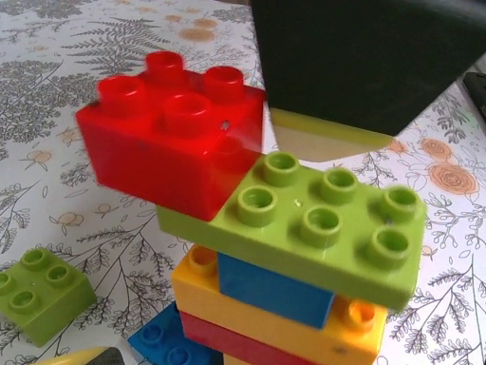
In the photo, does the small green brick @ (37, 290) lie right or left of the long lime-green brick @ (322, 223)?
(A) right
(B) left
B
Looking at the picture, are the fingertips to the right or to the left of the black wedge?
(A) left
(B) right
A
Does the top red brick @ (171, 138) lie off the gripper's aim line by more than 31 millimetres?
(A) No
(B) Yes
B
Moving the small green brick @ (37, 290) toward the long lime-green brick @ (322, 223): up or down, as seen in the picture?
(A) up
(B) down
A
